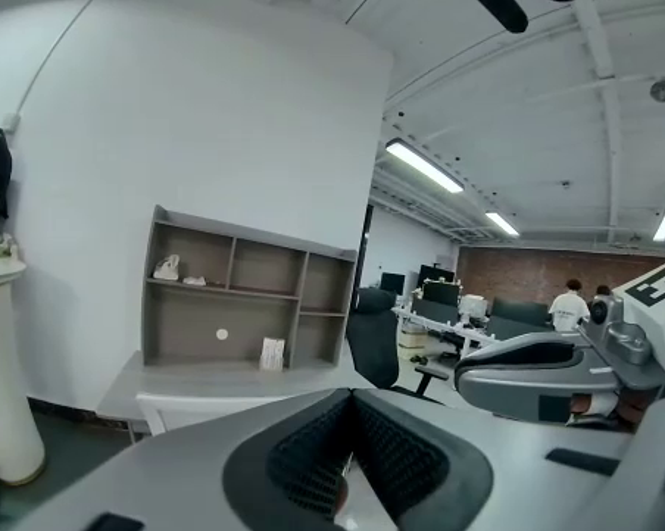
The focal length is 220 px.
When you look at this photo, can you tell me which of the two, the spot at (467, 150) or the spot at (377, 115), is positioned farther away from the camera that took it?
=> The spot at (467, 150).
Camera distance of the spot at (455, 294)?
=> 2.61 metres.
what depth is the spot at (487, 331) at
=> 2.07 metres.
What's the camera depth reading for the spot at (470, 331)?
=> 2.25 metres.
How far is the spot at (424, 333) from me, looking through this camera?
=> 3.34 metres.
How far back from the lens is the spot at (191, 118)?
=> 0.81 metres.
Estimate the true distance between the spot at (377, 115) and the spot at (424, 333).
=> 3.19 metres.
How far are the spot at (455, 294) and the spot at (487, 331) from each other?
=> 0.66 metres.
